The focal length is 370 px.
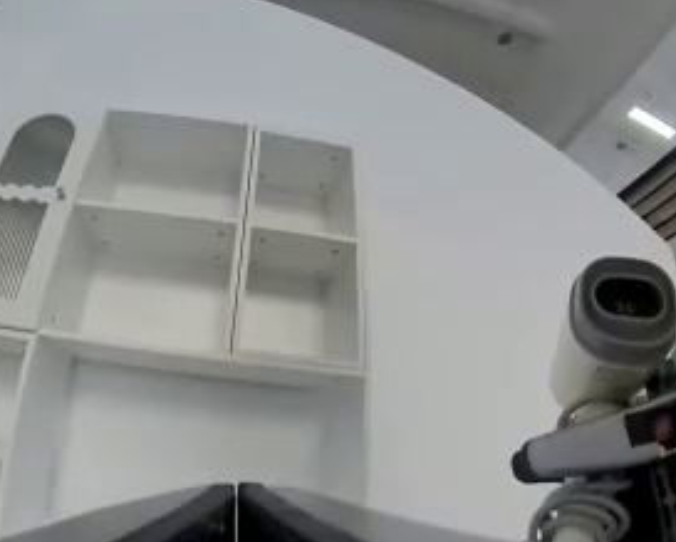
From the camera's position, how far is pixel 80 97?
1.208 m

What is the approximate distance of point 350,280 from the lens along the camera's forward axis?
3.029 feet

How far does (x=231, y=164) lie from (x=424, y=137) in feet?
2.775

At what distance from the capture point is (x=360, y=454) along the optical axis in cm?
73.2

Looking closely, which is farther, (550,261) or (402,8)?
(402,8)

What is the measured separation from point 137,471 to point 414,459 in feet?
2.498

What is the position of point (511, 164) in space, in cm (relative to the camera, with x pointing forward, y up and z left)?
(165.7, 46.7, -77.1)

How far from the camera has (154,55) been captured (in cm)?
139.5

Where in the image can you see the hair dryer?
[622, 330]

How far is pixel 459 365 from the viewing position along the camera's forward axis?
116.8 centimetres

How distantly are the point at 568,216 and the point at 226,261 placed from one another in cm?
149.4

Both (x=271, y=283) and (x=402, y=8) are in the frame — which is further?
(x=402, y=8)

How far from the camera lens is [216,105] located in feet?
4.384

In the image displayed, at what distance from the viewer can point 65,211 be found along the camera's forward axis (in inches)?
27.06

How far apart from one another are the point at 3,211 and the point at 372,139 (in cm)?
126.5

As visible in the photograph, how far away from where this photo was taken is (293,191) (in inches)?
47.91

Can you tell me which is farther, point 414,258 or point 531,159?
point 531,159

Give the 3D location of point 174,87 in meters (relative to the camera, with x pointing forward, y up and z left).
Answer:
(1.330, 0.753, 0.612)
